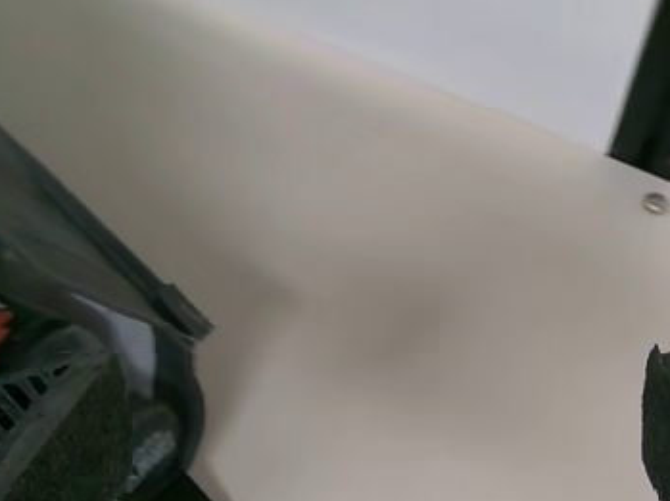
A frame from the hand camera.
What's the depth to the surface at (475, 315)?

36.8cm

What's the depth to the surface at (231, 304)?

38.3cm

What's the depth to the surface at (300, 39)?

48.3cm

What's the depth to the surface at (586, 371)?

34.6cm

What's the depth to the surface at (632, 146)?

40.0cm

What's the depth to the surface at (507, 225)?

39.6cm

